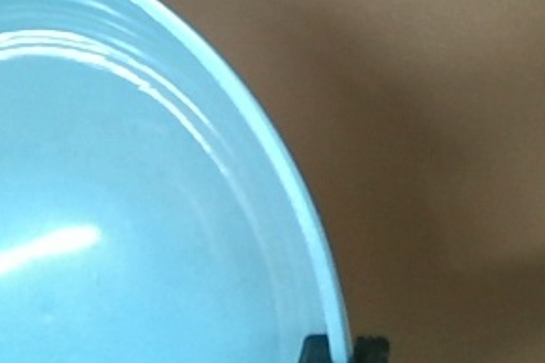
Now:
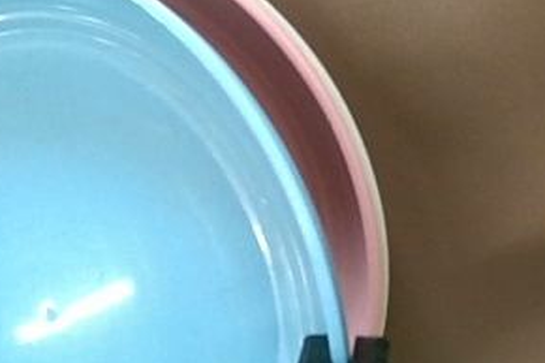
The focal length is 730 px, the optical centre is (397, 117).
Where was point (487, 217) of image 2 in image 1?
[445, 355]
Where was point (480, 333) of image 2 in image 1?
out of view
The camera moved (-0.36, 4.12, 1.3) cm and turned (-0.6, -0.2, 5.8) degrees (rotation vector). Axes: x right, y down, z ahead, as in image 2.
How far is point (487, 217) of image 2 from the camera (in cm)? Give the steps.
Same point in image 1: (445, 355)
Lens distortion: small
Corrected for the turn = (445, 355) rotated by (0.6, 0.2, -5.8) degrees = (471, 340)
Disparity in y = 340 − 217 = 123 px
Pixels from centre = 340 − 117 = 223 px
Depth = (focal length × move down − pixels from centre × move ahead) / disparity = (730 × 4.12 − 223 × 1.3) / 123 = (3007.6 − 289.9) / 123 = 2717.7 / 123 = 22.1 cm
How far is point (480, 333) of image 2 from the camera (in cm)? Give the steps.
Same point in image 1: out of view, so can't triangulate
Depth ≈ 22.3 cm
